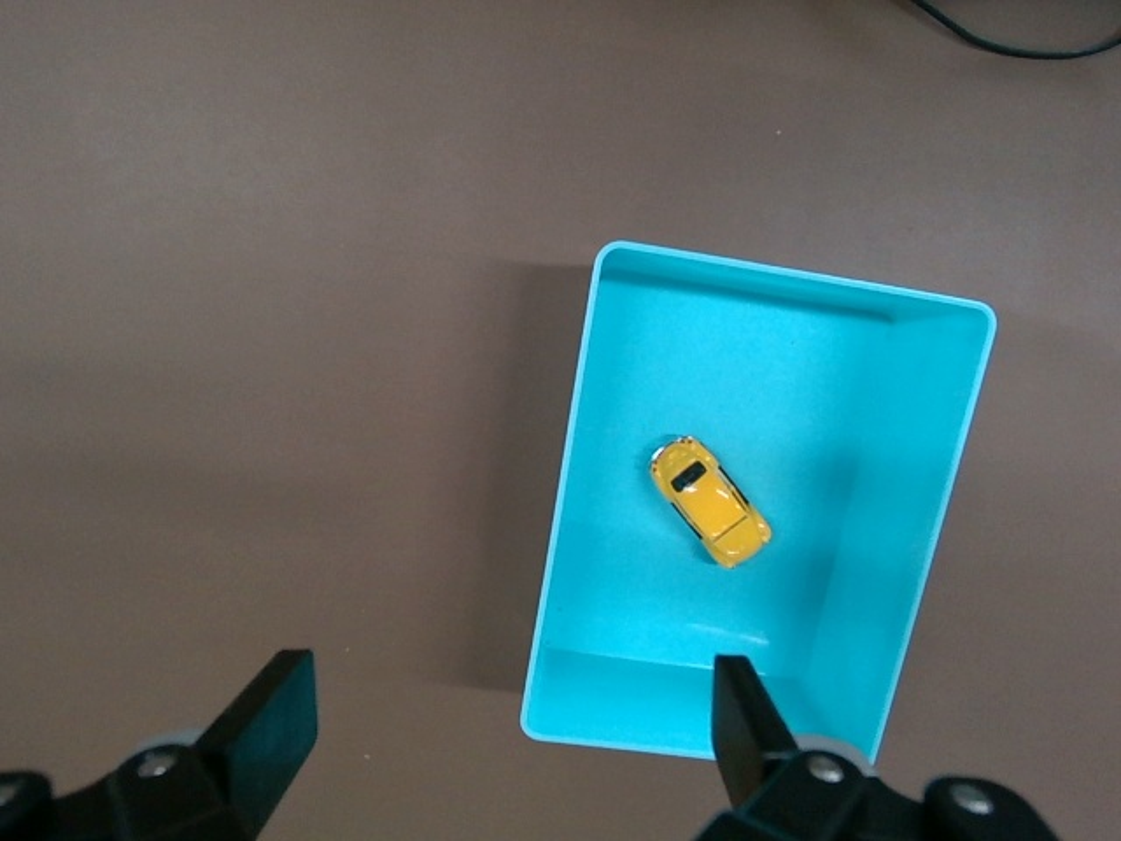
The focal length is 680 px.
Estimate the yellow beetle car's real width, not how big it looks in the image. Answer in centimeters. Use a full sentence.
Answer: In reality, the yellow beetle car is 4.0 cm wide.
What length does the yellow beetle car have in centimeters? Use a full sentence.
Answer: The maximum extent of the yellow beetle car is roughly 10.2 cm.
